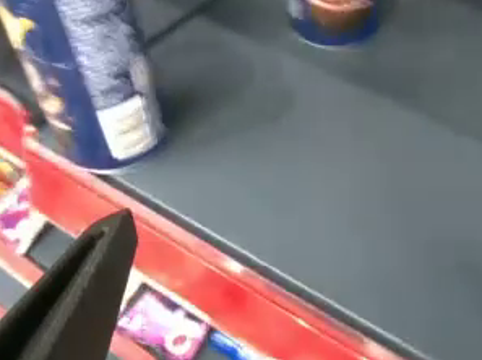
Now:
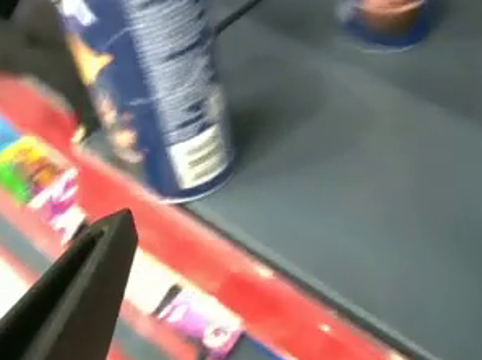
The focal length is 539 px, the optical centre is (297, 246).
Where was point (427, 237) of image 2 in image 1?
[379, 221]
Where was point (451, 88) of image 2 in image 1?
[400, 82]
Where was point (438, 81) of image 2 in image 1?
[387, 76]
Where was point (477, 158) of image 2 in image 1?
[425, 146]
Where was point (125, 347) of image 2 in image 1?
out of view
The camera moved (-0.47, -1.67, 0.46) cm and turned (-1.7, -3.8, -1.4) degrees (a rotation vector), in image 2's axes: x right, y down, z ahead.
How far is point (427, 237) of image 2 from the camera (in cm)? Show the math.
In image 1: (379, 221)
Lens distortion: small
With the camera's turn undone = (379, 221) rotated by (1.7, 3.8, 1.4) degrees = (417, 207)
Shift in y = 207 - 237 = -30 px
Pixels from centre = 207 - 246 = -39 px
Depth = (focal length × move down - pixels from centre × move ahead) / shift = (539 × (-1.67) - (-39) × 0.46) / (-30) = (-900.13 - (-17.94)) / (-30) = -882.19 / (-30) = 29.4 cm
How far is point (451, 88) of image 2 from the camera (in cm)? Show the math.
In image 1: (400, 82)
Lens distortion: small
With the camera's turn undone = (400, 82) rotated by (1.7, 3.8, 1.4) degrees = (443, 65)
Shift in y = 65 - 88 = -23 px
Pixels from centre = 65 - 246 = -181 px
Depth = (focal length × move down - pixels from centre × move ahead) / shift = (539 × (-1.67) - (-181) × 0.46) / (-23) = (-900.13 - (-83.26)) / (-23) = -816.87 / (-23) = 35.5 cm
